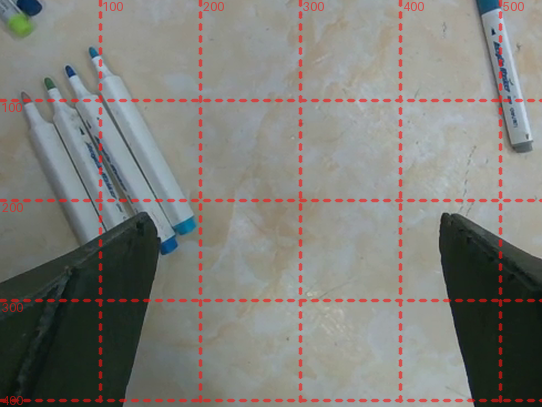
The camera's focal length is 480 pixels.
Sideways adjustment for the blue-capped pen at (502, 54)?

I'd say 13 cm right.

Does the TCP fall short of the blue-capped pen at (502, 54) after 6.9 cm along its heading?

yes

